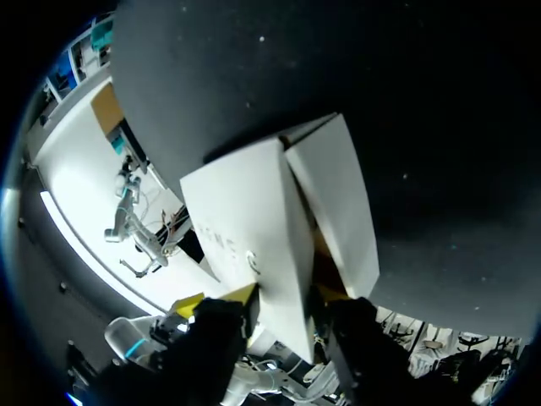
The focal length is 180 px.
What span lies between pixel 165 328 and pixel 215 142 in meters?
0.225

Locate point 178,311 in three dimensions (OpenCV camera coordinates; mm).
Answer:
(-119, 109, 157)

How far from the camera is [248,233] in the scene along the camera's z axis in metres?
0.095

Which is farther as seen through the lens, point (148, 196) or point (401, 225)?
point (148, 196)

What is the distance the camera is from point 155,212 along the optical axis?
8.146 ft

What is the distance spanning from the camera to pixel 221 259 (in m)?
0.159

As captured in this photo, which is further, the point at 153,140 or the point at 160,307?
the point at 160,307

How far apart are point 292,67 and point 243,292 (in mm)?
123

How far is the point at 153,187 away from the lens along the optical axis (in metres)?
2.397

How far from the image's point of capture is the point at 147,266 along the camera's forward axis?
139.0 cm

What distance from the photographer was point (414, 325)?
71.89 inches

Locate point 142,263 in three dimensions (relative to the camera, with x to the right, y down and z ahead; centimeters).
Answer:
(-241.0, 79.7, 226.5)

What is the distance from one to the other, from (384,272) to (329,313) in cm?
9.5

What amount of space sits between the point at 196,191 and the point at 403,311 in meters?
0.277

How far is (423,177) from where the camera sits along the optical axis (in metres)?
0.061

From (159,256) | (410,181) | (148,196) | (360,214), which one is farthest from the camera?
(148,196)

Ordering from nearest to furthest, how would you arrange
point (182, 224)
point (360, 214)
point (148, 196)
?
point (360, 214)
point (182, 224)
point (148, 196)

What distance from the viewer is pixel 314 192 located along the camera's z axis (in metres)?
0.064

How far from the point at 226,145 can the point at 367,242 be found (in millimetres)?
138

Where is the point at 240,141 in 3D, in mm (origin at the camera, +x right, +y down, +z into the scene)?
(-33, -60, 129)

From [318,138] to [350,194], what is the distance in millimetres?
32

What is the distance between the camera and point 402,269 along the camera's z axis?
115 mm

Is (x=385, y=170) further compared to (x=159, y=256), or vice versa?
(x=159, y=256)
